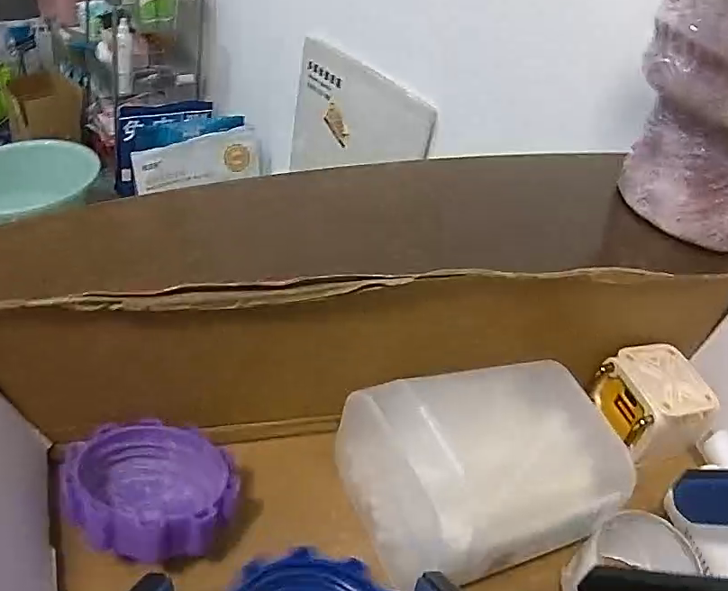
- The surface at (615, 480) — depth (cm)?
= 20.0
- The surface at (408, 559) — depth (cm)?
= 17.8
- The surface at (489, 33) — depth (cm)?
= 89.0
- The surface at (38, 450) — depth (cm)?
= 19.3
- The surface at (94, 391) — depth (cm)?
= 19.3
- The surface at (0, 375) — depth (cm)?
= 17.9
